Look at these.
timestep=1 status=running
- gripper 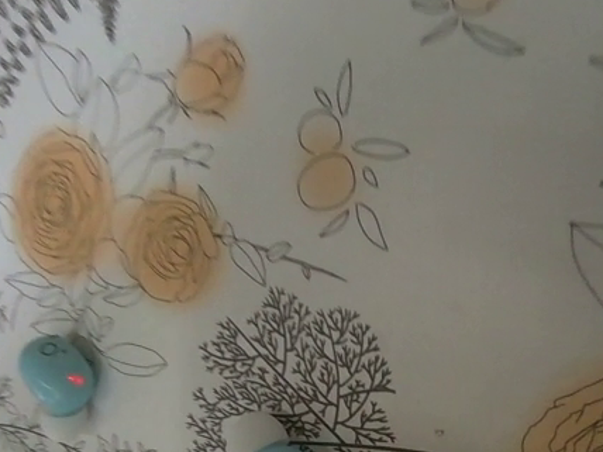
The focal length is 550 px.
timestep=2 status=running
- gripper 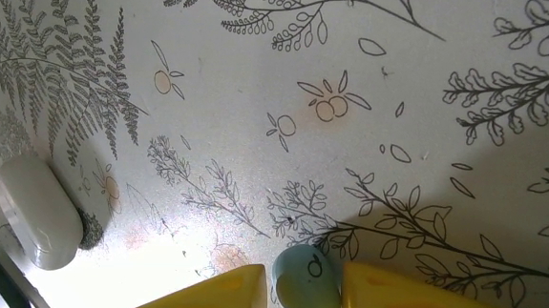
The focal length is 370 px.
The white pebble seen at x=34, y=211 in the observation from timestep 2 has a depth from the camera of 18 centimetres.
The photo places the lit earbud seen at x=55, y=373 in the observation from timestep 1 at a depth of 14 centimetres.
